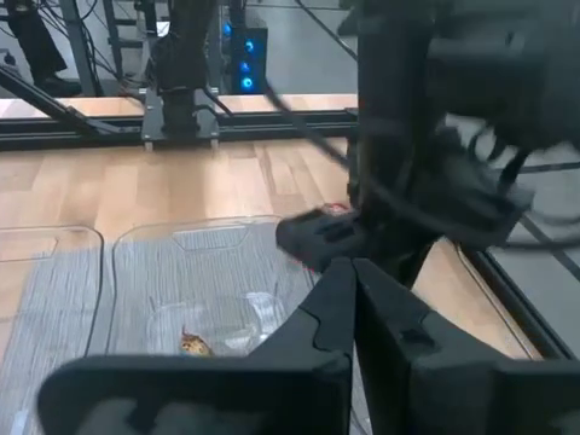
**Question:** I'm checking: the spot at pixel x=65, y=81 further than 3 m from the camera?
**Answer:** no

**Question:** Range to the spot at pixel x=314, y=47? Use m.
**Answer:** 3.690 m

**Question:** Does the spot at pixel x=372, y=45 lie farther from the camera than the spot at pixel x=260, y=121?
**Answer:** no

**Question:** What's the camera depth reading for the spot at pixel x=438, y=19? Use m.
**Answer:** 0.197 m

